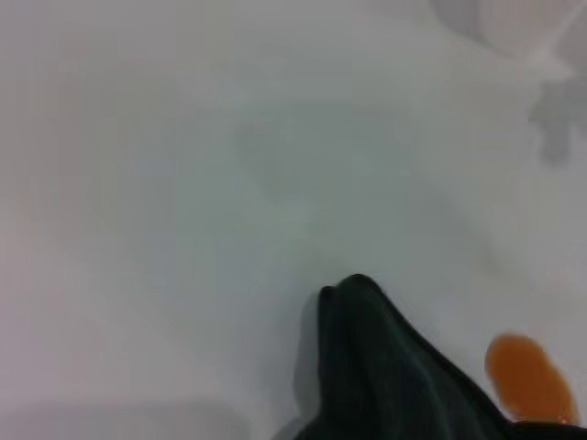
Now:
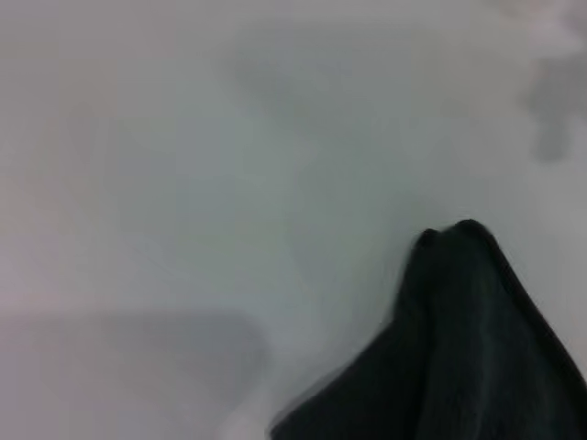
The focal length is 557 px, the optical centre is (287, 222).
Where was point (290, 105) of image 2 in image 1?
[351, 129]
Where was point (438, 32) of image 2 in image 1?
[463, 69]
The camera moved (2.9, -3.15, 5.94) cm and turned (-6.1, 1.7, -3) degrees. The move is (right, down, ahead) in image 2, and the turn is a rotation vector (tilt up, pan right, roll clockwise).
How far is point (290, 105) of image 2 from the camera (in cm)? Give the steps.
Match in image 1: (351, 129)
Lens distortion: small
Corrected for the turn = (351, 129) rotated by (6.1, -1.7, 3) degrees = (342, 70)
Disparity in x = 342 − 290 = 52 px
Pixels from centre = 342 − 287 = 55 px
Depth = (focal length × move right − pixels from centre × move ahead) / disparity = (557 × 2.9 − 55 × 5.94) / 52 = (1615.3 − 326.7) / 52 = 1288.6 / 52 = 24.8 cm
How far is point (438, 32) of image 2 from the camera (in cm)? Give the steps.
Match in image 1: (463, 69)
Lens distortion: small
Corrected for the turn = (463, 69) rotated by (6.1, -1.7, 3) degrees = (460, 14)
Disparity in x = 460 − 438 = 22 px
Pixels from centre = 460 − 287 = 173 px
Depth = (focal length × move right − pixels from centre × move ahead) / disparity = (557 × 2.9 − 173 × 5.94) / 22 = (1615.3 − 1027.62) / 22 = 587.68 / 22 = 26.7 cm
